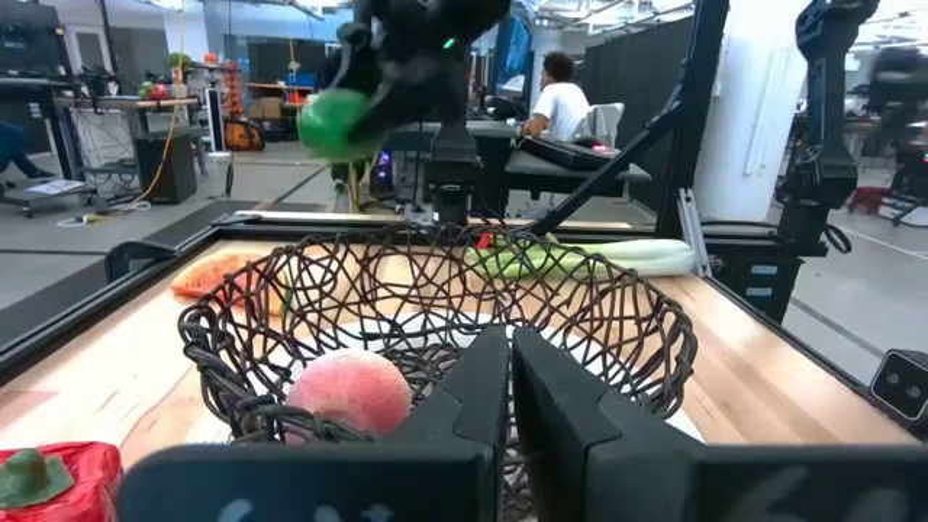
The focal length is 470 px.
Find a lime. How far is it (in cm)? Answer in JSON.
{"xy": [337, 123], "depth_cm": 40.8}
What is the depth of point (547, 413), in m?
0.074
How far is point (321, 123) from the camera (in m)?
0.408
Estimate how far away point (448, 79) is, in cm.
41.5
